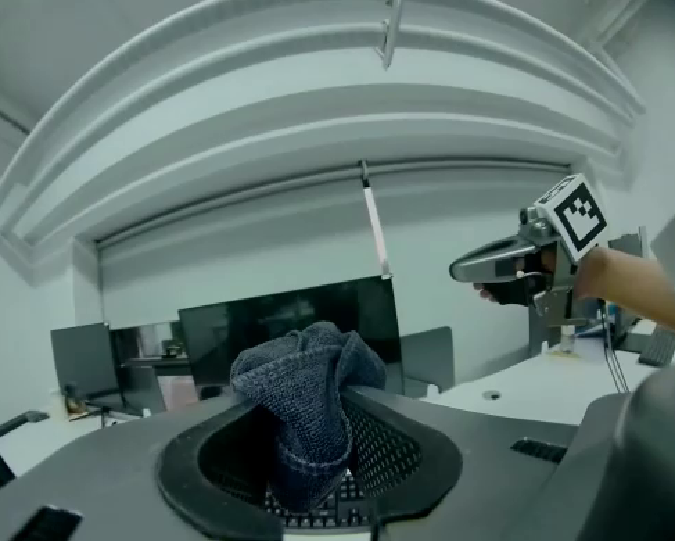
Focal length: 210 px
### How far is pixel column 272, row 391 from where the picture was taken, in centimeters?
8.2 centimeters

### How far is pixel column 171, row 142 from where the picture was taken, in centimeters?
73.0 centimeters

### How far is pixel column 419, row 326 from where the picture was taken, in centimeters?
98.8 centimeters

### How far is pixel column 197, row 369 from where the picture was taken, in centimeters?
50.4 centimeters

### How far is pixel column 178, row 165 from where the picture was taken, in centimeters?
80.6 centimeters

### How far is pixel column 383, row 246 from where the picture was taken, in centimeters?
101.9 centimeters

